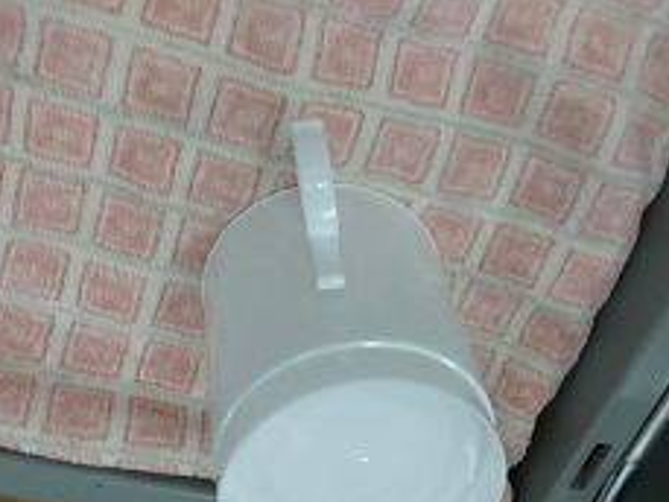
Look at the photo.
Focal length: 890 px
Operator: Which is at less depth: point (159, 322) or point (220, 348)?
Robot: Point (220, 348)
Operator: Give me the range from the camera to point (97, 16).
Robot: 9 inches
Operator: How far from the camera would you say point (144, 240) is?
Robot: 10 inches
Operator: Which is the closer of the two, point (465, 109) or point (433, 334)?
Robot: Point (433, 334)
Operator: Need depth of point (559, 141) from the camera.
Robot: 10 inches
